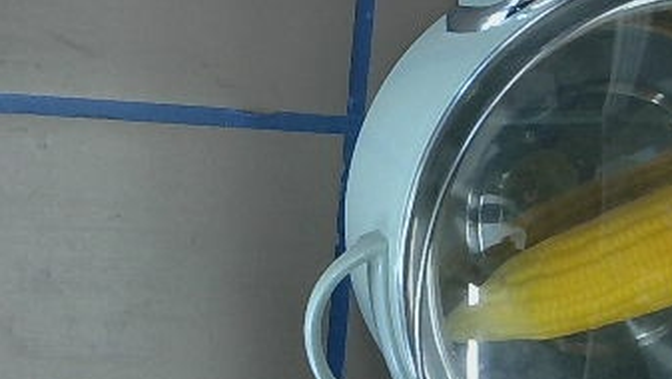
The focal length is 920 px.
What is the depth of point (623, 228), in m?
0.406
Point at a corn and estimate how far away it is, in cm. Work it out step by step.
Location: (635, 262)
Opposite edges: (617, 208), (659, 308)
Size in the image = √((659 - 617)² + (308 - 208)²) = 108 px
Physical size ≈ 4.5 cm
Depth = focal length · physical size / size in the image = 920 · 4.5 / 108 = 38.3 cm
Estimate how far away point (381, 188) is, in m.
0.385
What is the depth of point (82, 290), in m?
0.468
